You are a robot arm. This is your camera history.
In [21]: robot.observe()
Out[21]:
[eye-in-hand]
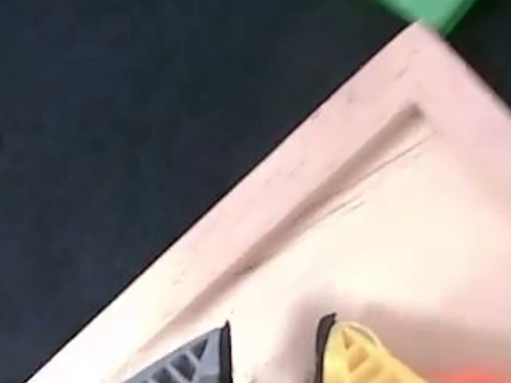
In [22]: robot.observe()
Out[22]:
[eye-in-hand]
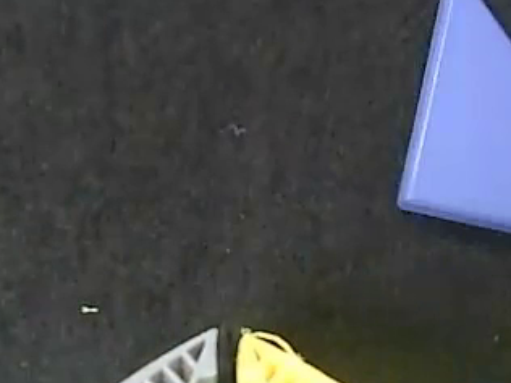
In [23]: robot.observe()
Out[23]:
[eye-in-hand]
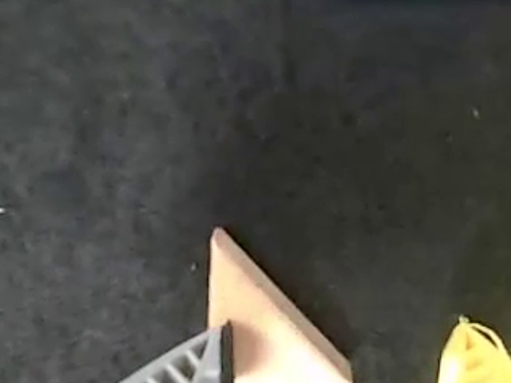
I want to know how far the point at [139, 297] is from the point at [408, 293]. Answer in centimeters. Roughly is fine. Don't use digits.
five centimetres
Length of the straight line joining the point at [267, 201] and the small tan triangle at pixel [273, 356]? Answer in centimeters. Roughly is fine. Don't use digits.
three centimetres
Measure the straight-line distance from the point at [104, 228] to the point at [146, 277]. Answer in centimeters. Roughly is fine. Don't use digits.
one centimetre
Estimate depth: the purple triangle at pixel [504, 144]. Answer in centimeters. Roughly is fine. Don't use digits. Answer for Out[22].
fourteen centimetres
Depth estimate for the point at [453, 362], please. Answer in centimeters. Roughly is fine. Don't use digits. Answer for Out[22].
fourteen centimetres
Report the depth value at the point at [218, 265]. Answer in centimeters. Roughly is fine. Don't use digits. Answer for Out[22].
fourteen centimetres
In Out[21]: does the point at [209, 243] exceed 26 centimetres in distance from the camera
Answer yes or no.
no
